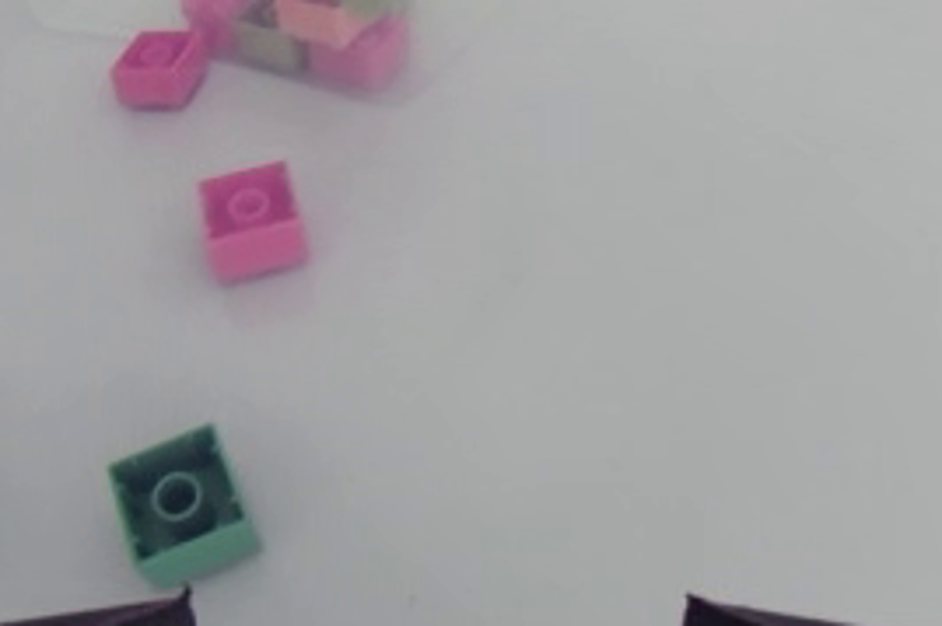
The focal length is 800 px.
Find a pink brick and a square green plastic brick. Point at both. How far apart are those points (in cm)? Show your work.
Pink brick: pixel (257, 239), depth ≈ 24.0 cm
Square green plastic brick: pixel (187, 529), depth ≈ 19.3 cm
Gap across the image ≈ 8.4 cm
Depth gap = 24.0 - 19.3 = 4.7 cm
Total distance = √(gap across the image² + depth gap²) = √(8.4² + 4.7²) = 9.6 cm
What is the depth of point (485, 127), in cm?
29.8
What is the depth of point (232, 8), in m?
0.295
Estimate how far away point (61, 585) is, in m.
0.200
